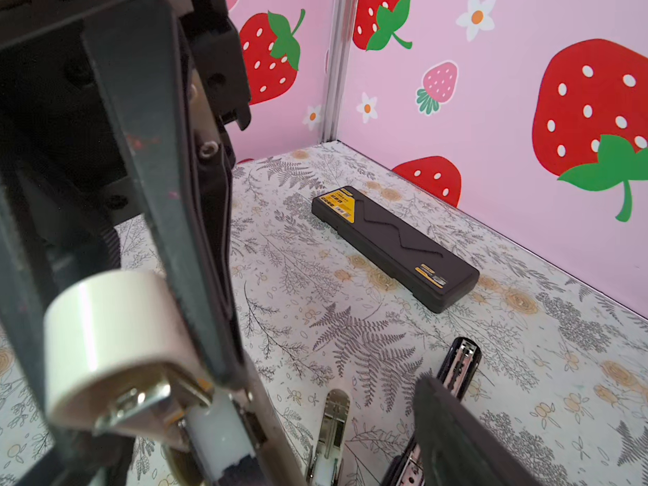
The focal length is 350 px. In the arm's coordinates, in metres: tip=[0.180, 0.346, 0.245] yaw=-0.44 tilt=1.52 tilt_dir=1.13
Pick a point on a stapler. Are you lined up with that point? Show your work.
Stapler: pixel (456, 363)
Going straight down, the gripper lands at: (270, 417)
Error right in the image ~ 0.193 m
Error up in the image ~ 0.166 m
Image right, in the arm's axes = (cos(yaw), sin(yaw)) = (cos(-0.44), sin(-0.44)) = (0.905, -0.426)
Image up, in the arm's axes = (-sin(yaw), cos(yaw)) = (0.426, 0.905)
Move = error right * image right + error up * image up = 0.193 * (0.905, -0.426) + 0.166 * (0.426, 0.905) = (0.245, 0.068) m
New position = tip + move = (0.180, 0.346) + (0.245, 0.068) = (0.425, 0.414) m
Distance to move = sqrt(0.245**2 + 0.068**2) = 0.254 m
Lined up (within 0.02 m)? 0.254 >= 0.02, so no
